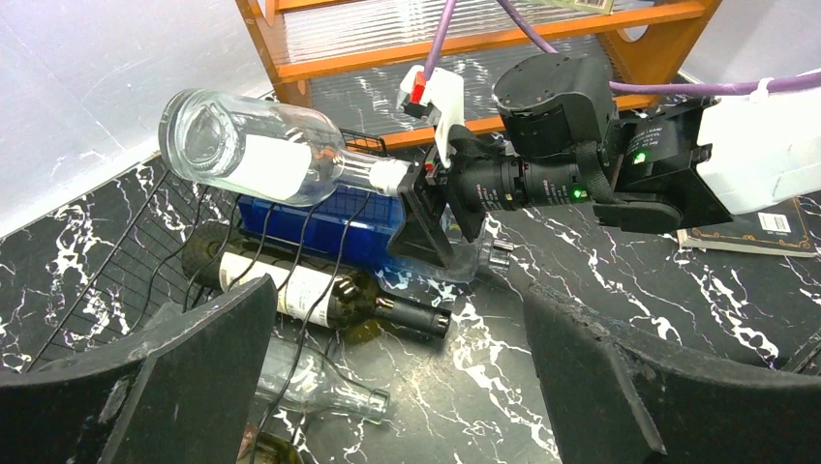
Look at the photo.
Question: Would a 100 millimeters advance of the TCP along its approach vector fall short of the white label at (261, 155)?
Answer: yep

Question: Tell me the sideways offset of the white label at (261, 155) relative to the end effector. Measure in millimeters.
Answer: I'd say 130 millimeters left.

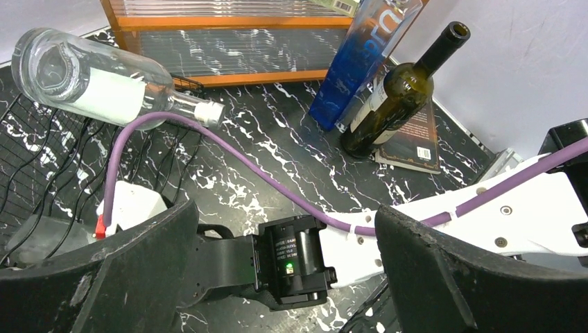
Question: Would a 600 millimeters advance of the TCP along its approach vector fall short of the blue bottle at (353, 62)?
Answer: nope

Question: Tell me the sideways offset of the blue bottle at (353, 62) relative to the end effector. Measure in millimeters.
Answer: I'd say 102 millimeters right.

